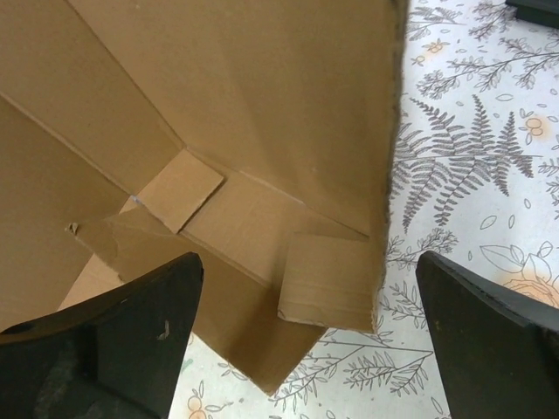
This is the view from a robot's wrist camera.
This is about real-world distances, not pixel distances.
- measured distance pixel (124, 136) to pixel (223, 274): 114 mm
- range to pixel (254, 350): 243 mm
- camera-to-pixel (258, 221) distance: 274 mm
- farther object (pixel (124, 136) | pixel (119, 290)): pixel (124, 136)
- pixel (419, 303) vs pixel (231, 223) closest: pixel (419, 303)
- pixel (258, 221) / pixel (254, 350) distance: 88 mm
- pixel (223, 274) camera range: 267 mm
